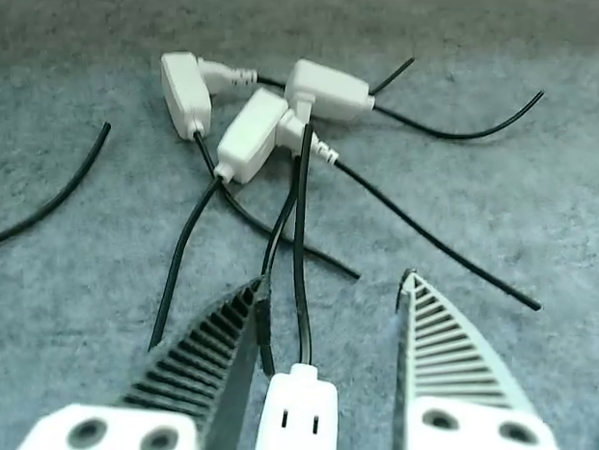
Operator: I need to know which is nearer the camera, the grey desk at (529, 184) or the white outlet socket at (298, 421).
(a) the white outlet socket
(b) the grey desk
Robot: a
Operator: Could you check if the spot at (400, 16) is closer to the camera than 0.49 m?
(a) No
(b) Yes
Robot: b
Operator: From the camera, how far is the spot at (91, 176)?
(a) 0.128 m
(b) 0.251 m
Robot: b
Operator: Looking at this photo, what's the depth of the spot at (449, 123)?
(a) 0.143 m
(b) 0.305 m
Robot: b
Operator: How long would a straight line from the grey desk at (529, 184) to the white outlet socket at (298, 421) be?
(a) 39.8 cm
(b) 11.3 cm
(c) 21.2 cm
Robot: c
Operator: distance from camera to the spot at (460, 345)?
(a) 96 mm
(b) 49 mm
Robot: a
